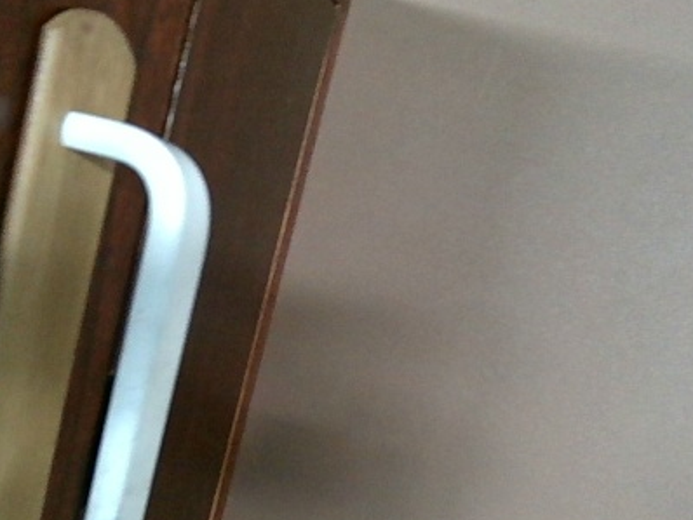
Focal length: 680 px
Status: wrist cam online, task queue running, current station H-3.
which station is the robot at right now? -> The robot is at station H-3.
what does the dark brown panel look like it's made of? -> Dark varnished wood
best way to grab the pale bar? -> Close the fingers around its long straight section and pull gently, keeping clear of the panel behind it.
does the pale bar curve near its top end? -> Yes, it does
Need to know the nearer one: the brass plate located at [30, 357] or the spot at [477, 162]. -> The brass plate located at [30, 357].
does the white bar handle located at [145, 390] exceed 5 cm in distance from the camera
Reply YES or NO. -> YES.
